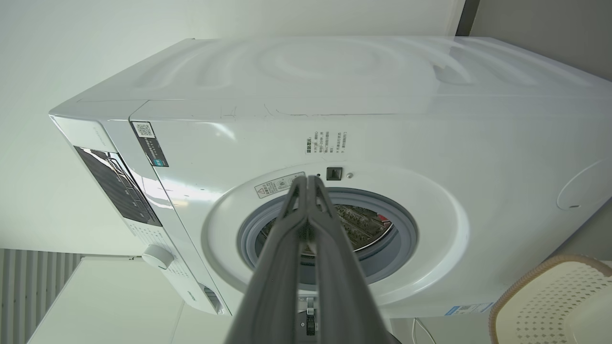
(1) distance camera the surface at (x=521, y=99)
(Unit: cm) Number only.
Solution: 28.5
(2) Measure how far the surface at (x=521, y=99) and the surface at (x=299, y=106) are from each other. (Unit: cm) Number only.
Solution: 28.2
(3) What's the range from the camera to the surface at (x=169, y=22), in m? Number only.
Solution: 0.707
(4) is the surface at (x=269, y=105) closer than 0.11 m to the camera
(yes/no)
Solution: no
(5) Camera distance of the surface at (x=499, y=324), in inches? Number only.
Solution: 17.7
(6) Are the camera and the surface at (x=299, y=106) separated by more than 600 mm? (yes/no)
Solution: no
